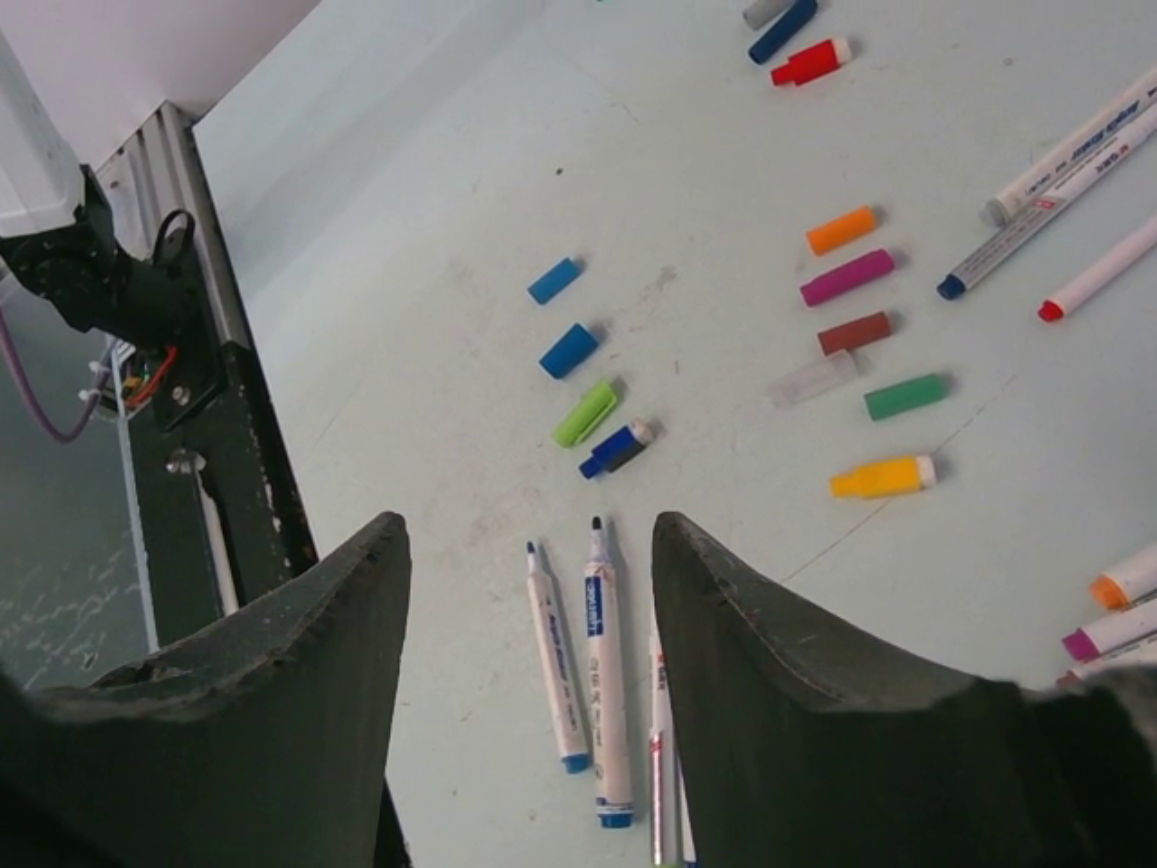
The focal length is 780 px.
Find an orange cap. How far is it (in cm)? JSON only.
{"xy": [854, 225], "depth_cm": 37.1}
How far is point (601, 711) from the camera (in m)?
0.345
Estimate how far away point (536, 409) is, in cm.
43.5
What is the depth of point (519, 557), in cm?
40.8
